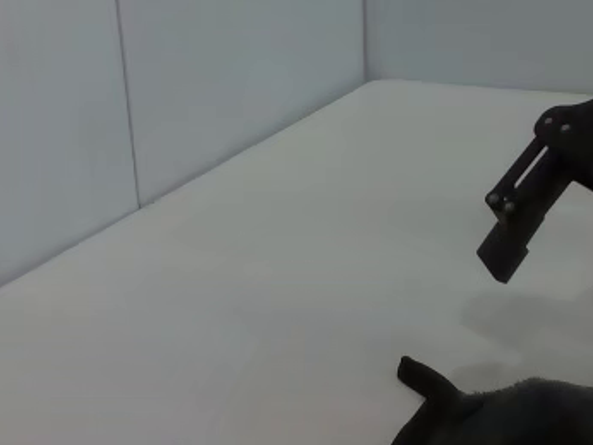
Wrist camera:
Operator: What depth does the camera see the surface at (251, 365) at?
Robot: 55.2 cm
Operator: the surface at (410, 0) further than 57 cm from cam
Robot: yes
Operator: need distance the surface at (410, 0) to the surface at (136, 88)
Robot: 37.3 cm
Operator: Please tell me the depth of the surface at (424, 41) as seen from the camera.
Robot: 102.7 cm
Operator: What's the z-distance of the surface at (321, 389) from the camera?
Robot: 52.8 cm
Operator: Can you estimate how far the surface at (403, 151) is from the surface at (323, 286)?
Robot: 25.9 cm
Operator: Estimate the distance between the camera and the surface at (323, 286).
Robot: 63.6 cm
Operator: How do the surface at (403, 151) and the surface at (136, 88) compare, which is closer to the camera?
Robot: the surface at (136, 88)
